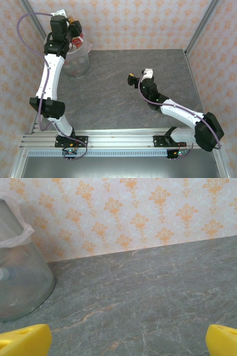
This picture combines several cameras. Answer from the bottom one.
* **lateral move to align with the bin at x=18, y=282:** 29.1 cm left.
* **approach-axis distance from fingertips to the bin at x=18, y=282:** 29.0 cm.
